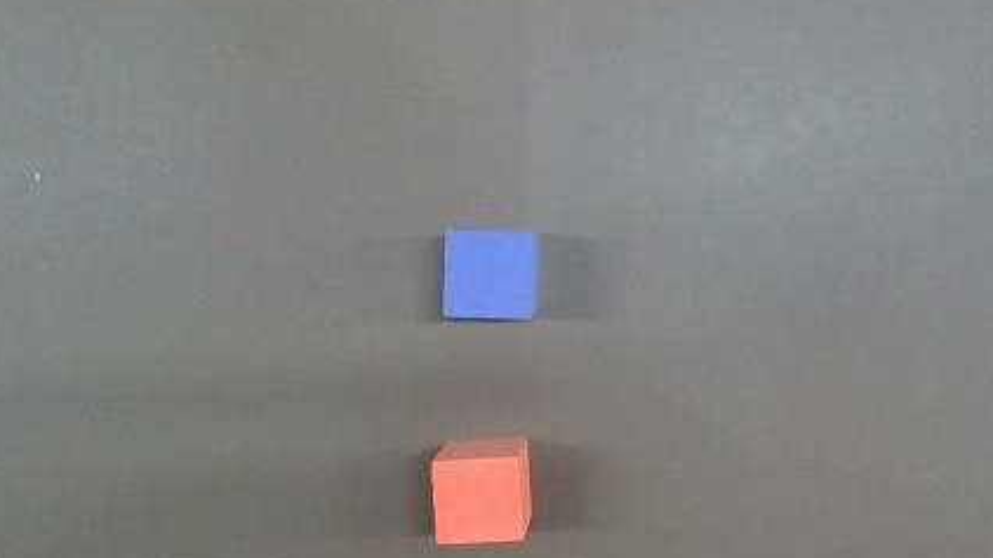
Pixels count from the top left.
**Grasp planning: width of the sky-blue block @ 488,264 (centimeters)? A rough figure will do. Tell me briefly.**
Something like 6 centimetres.

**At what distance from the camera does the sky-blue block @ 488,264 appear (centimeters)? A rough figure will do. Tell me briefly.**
Depth: 63 centimetres.

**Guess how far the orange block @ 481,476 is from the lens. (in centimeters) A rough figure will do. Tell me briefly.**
64 centimetres or so.

